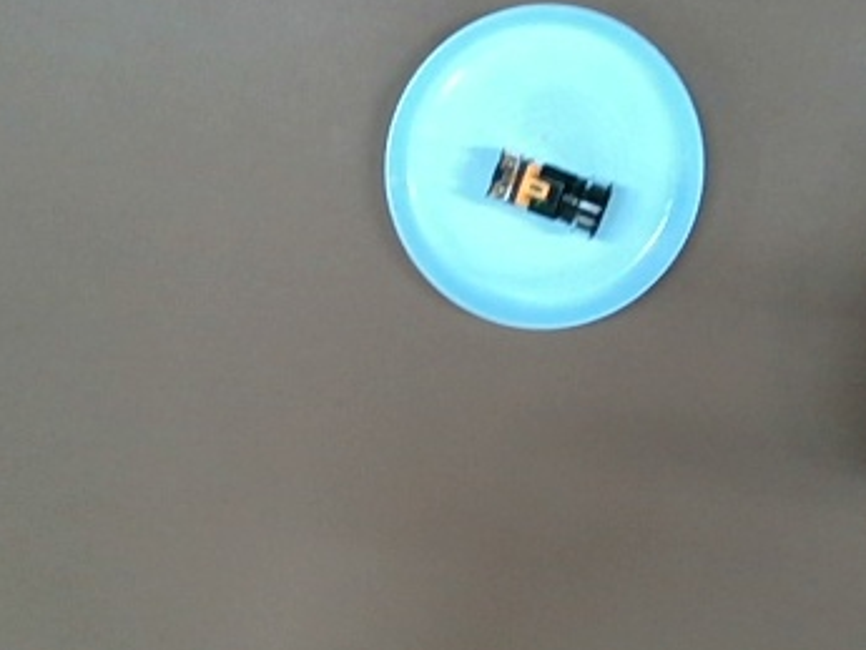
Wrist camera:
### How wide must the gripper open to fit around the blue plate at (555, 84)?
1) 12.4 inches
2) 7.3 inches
2) 7.3 inches

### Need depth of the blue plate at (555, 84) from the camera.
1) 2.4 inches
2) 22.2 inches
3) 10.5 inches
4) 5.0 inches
2) 22.2 inches

